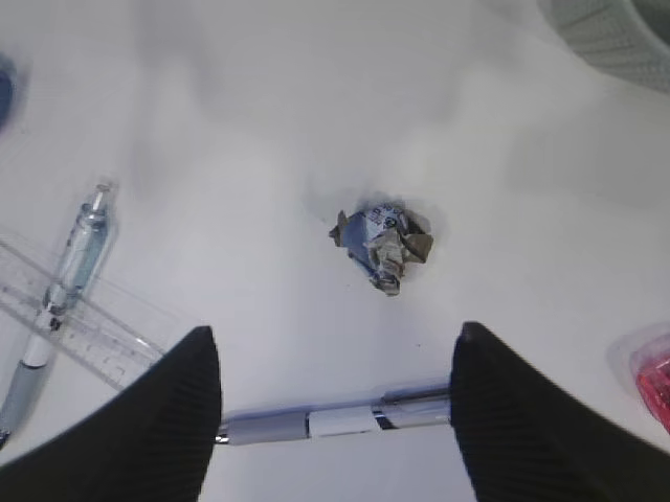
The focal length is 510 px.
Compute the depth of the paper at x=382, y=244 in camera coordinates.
21.0 cm
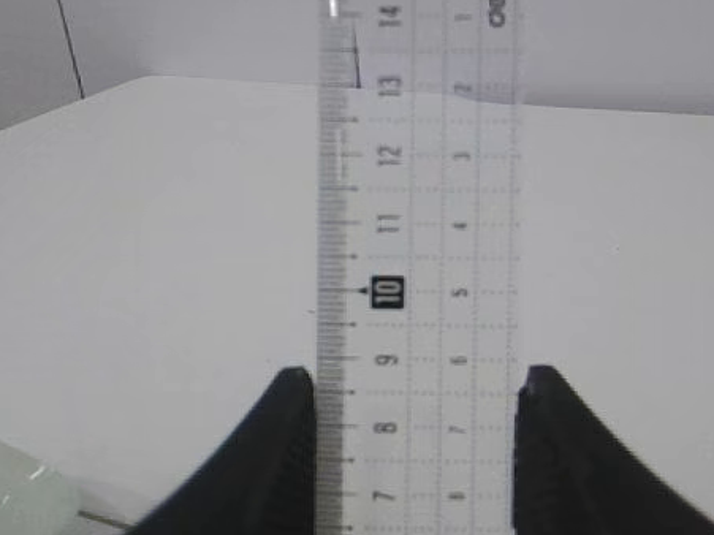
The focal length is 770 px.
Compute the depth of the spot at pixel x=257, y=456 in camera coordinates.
9.2 cm
